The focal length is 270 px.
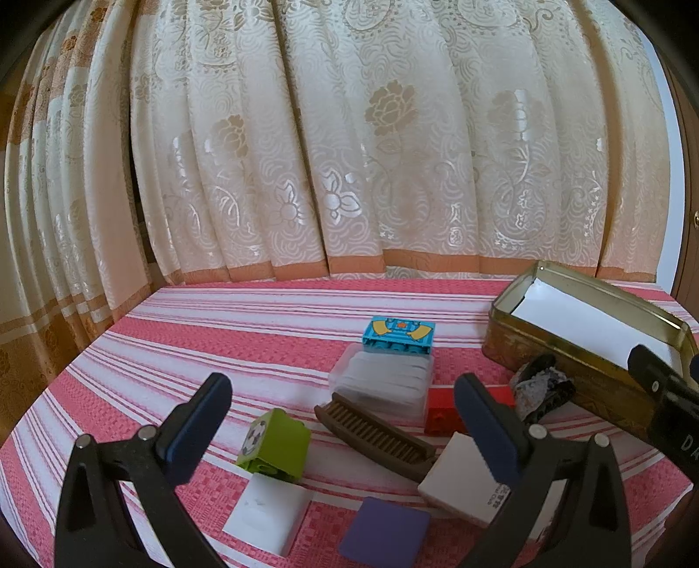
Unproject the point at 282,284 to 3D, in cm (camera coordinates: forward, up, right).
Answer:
(44.5, 2.5, -10.0)

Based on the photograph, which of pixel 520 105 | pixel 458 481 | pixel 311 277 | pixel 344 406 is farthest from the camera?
pixel 311 277

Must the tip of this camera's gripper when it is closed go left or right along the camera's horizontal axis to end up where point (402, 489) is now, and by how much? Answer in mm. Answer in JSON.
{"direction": "right", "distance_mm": 38}

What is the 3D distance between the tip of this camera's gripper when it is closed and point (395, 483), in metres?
0.090

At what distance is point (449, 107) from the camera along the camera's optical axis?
0.267 metres

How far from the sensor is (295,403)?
21.1cm

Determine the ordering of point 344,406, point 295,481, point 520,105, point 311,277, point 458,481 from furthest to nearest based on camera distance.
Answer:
point 311,277, point 520,105, point 344,406, point 295,481, point 458,481

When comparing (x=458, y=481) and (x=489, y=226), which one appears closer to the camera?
(x=458, y=481)

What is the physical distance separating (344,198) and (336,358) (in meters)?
0.224

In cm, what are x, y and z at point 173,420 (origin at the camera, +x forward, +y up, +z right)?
(6.7, -3.9, -5.4)

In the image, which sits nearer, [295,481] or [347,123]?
[295,481]

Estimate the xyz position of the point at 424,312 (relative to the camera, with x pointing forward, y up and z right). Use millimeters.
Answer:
(322, -17, 103)

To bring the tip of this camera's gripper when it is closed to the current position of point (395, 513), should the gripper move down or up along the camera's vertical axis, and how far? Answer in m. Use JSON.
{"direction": "down", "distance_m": 0.078}

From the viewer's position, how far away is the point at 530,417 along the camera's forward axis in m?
0.137

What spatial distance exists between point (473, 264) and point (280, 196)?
31.6 cm

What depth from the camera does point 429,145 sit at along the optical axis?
0.306 metres

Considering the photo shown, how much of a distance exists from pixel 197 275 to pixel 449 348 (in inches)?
18.64

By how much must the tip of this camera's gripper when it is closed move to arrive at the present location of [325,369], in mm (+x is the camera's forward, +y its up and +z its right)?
(118, -32, -15)

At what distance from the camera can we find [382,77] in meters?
0.285

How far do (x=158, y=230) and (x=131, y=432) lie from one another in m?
0.430

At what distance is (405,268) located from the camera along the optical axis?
1.420 ft

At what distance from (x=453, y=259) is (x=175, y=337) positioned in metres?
0.427

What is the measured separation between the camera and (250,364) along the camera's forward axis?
0.262m

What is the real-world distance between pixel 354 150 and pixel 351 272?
18.9 cm

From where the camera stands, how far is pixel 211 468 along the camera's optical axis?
5.95 inches

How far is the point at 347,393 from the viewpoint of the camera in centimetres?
19.9
